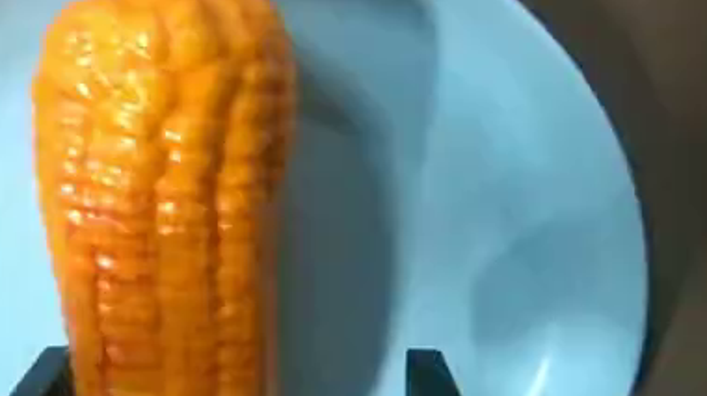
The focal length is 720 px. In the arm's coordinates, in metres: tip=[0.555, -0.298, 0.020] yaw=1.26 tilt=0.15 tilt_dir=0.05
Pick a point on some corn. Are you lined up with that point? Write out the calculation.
Corn: pixel (170, 227)
Where the gripper would land: (247, 368)
Error right in the image ≈ -0.011 m
Error up in the image ≈ 0.046 m
Image right, in the arm's axes = (cos(yaw), sin(yaw)) = (cos(1.26), sin(1.26)) = (0.306, 0.952)
Image up, in the arm's axes = (-sin(yaw), cos(yaw)) = (-0.952, 0.306)
Move = error right × image right + error up × image up = -0.011 × (0.306, 0.952) + 0.046 × (-0.952, 0.306) = (-0.047, 0.004) m
New position = tip + move = (0.555, -0.298) + (-0.047, 0.004) = (0.508, -0.294) m
Length of the move = √((-0.047)² + 0.004²) = 0.047 m
Lined up (within 0.02 m)? 0.047 ≥ 0.02, so no
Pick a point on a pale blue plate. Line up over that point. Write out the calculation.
Pale blue plate: pixel (510, 227)
Where the gripper would land: (247, 368)
Error right in the image ≈ 0.061 m
Error up in the image ≈ 0.026 m
Image right, in the arm's axes = (cos(yaw), sin(yaw)) = (cos(1.26), sin(1.26)) = (0.306, 0.952)
Image up, in the arm's axes = (-sin(yaw), cos(yaw)) = (-0.952, 0.306)
Move = error right × image right + error up × image up = 0.061 × (0.306, 0.952) + 0.026 × (-0.952, 0.306) = (-0.006, 0.066) m
New position = tip + move = (0.555, -0.298) + (-0.006, 0.066) = (0.549, -0.232) m
Length of the move = √((-0.006)² + 0.066²) = 0.066 m
Lined up before moving (within 0.02 m)? 0.066 ≥ 0.02, so no
